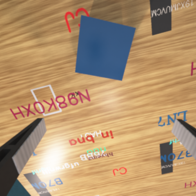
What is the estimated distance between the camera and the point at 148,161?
0.276 meters

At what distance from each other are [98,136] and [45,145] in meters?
0.114

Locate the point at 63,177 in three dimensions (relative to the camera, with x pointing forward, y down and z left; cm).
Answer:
(29.0, 19.9, 8.6)

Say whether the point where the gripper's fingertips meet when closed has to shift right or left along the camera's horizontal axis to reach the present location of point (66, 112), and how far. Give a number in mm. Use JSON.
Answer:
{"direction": "left", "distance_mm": 69}

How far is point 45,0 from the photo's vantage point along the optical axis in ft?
0.509

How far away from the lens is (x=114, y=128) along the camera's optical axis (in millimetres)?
236

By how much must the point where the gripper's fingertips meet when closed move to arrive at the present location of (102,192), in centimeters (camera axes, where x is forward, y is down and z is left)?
(22.6, 24.0, -0.3)

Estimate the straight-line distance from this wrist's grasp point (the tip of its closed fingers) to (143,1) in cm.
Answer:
17.6

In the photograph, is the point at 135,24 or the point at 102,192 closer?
the point at 135,24

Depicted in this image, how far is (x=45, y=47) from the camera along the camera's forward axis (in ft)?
0.579

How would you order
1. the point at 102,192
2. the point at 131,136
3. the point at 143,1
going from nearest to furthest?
the point at 143,1 → the point at 131,136 → the point at 102,192

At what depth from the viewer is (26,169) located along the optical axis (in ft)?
0.905

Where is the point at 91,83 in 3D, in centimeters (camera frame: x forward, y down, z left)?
(20.0, -2.5, 1.1)

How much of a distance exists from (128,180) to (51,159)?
205mm

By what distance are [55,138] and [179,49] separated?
0.926 feet

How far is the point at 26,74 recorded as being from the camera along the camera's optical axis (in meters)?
0.192

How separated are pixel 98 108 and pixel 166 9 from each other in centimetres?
18.4

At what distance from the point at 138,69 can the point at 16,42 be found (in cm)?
19.3

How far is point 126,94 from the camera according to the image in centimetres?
20.8

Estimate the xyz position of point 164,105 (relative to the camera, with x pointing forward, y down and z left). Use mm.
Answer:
(218, 14, -128)

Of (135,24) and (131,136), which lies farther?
(131,136)

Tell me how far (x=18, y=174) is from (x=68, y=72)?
0.154 metres

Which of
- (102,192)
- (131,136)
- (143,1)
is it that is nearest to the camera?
(143,1)

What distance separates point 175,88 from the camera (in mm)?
206

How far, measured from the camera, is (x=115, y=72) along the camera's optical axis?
0.136 m

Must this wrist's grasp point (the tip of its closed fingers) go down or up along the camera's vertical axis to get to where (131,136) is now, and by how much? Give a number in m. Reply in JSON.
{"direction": "down", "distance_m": 0.060}
